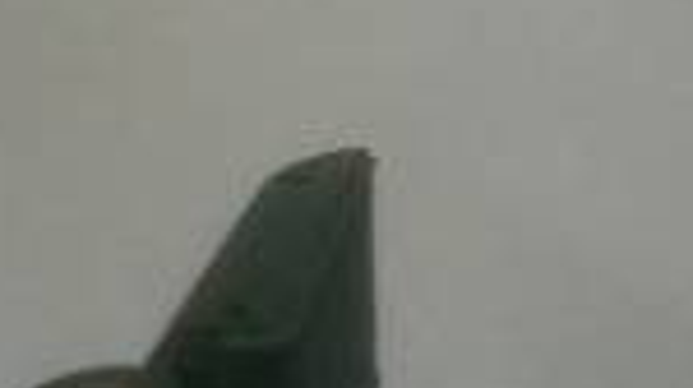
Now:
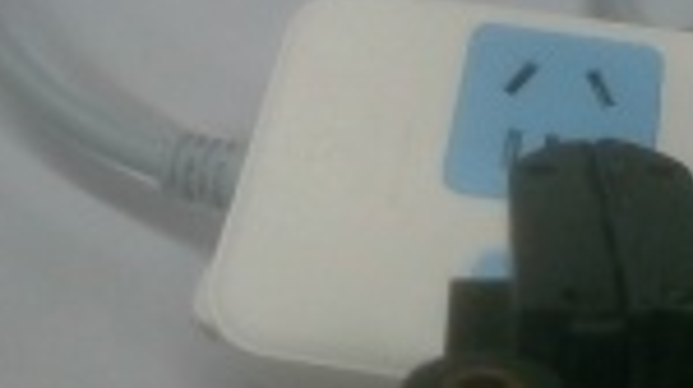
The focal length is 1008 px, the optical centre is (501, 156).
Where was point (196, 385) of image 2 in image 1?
out of view
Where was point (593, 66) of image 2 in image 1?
out of view
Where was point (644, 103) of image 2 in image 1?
out of view
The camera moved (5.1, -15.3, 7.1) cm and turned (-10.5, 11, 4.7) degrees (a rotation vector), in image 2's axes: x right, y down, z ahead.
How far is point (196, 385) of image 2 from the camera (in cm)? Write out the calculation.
Match in image 1: out of view, so can't triangulate
Estimated depth ≈ 17.8 cm
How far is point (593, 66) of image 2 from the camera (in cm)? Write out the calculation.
Match in image 1: out of view, so can't triangulate
Estimated depth ≈ 17.5 cm
